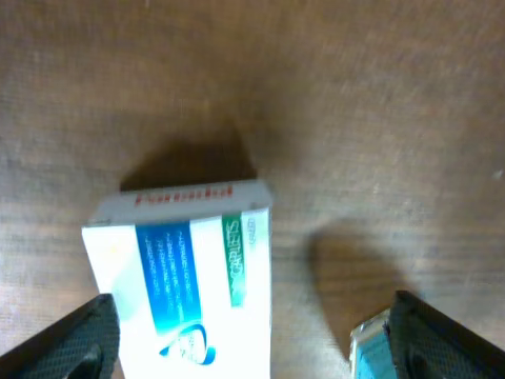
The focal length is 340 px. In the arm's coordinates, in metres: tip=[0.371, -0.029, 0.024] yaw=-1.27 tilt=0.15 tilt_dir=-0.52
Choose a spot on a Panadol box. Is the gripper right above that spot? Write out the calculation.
Panadol box: at (177, 240)
Where the gripper would land: (252, 291)
Error right in the image: about -0.021 m
Error up in the image: about 0.019 m
Image right, in the arm's axes = (cos(yaw), sin(yaw)) = (cos(-1.27), sin(-1.27)) = (0.296, -0.955)
Image up, in the arm's axes = (-sin(yaw), cos(yaw)) = (0.955, 0.296)
Move = error right * image right + error up * image up = -0.021 * (0.296, -0.955) + 0.019 * (0.955, 0.296) = (0.012, 0.026) m
New position = tip + move = (0.371, -0.029) + (0.012, 0.026) = (0.383, -0.003) m
Length of the move = sqrt(0.012^2 + 0.026^2) = 0.029 m
Lined up (within 0.02 m)? 0.029 >= 0.02, so no
